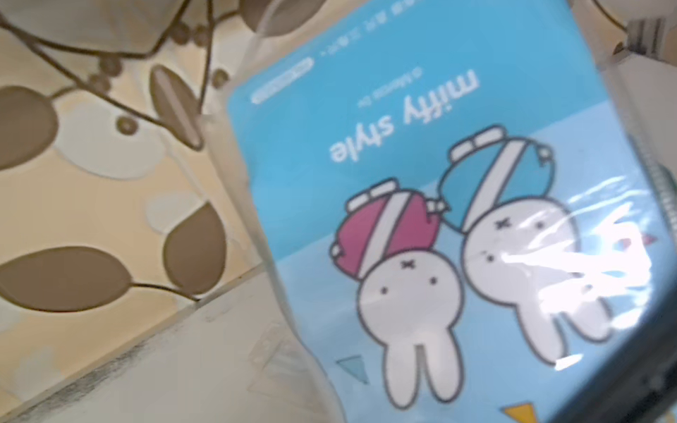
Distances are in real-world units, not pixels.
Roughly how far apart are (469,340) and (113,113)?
16.30 inches

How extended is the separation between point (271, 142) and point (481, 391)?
0.07m

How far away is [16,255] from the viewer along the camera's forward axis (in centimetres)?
44.4

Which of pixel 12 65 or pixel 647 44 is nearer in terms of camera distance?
pixel 12 65

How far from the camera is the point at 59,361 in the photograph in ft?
1.65

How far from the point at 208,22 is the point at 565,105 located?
39.6 centimetres

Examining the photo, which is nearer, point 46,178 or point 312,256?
point 312,256

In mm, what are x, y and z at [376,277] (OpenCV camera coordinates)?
(9, 14, 103)

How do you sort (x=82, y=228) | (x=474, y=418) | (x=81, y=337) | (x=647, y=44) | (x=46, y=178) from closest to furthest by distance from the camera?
(x=474, y=418) → (x=46, y=178) → (x=82, y=228) → (x=81, y=337) → (x=647, y=44)

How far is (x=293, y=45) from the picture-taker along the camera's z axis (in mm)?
119

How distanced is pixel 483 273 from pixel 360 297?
27mm

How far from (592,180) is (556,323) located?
28 millimetres

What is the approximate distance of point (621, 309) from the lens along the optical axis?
88mm

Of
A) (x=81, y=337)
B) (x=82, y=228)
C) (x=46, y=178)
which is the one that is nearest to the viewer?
(x=46, y=178)

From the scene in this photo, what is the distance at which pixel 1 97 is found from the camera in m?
0.40

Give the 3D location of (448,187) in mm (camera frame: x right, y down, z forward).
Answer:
(24, -4, 100)

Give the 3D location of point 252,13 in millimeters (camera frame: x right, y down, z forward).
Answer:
(-73, -160, 449)

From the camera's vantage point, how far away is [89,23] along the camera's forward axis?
40.2 cm

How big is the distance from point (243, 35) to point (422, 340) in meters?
0.41

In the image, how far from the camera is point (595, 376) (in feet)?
0.28

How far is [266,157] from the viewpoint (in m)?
0.12

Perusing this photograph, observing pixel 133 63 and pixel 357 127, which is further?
pixel 133 63

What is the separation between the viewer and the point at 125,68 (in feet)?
1.39
